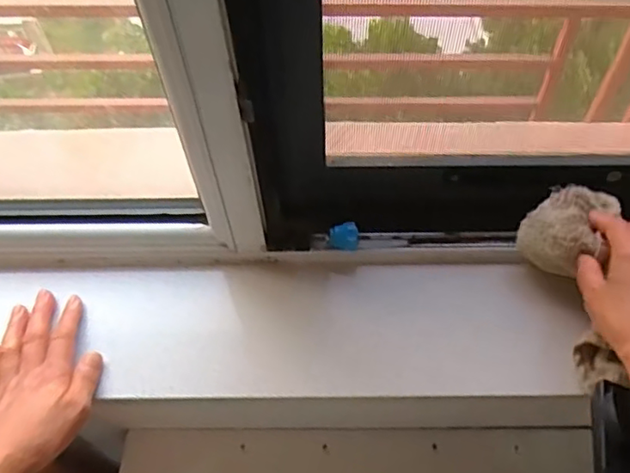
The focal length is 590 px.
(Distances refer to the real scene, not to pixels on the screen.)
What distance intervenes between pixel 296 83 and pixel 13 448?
0.331 meters

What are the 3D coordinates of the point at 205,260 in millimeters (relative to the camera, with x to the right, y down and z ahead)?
(-104, 23, 570)

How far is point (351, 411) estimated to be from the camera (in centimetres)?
69.9

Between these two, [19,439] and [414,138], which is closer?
[19,439]

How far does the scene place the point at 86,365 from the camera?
0.504 metres

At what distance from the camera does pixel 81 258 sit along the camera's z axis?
0.577m

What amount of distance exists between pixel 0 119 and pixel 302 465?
1.134 meters

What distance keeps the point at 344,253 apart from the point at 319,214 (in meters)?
0.103

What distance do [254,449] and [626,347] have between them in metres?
0.432

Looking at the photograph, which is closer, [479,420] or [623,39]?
[479,420]

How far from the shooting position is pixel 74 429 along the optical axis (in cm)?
46.0

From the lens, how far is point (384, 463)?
0.672m

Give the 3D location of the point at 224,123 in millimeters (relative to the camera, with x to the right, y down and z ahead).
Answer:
(-64, -80, 422)

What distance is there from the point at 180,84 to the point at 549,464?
1.763 ft

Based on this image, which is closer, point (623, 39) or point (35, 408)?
point (35, 408)

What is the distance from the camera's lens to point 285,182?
1.818 ft

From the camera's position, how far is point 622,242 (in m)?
0.454

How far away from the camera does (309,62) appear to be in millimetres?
443

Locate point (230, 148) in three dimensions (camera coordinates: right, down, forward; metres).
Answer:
(-0.062, -0.066, 0.443)

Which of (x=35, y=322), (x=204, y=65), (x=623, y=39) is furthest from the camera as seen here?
(x=623, y=39)

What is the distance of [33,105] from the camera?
1446mm

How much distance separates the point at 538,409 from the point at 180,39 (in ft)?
1.762

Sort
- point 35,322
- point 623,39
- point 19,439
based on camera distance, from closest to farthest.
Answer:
1. point 19,439
2. point 35,322
3. point 623,39
